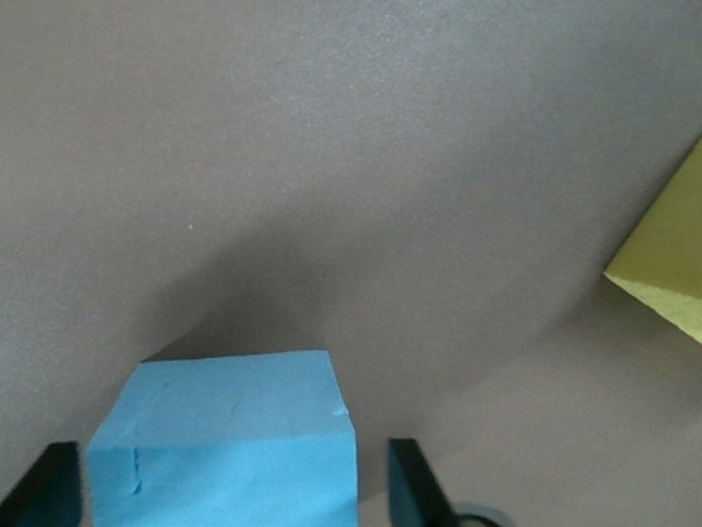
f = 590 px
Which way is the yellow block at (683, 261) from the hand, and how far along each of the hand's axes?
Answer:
Move the gripper 0.125 m right, 0.054 m up and 0.002 m forward.
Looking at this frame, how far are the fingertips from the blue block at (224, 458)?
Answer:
Something like 0.030 m.
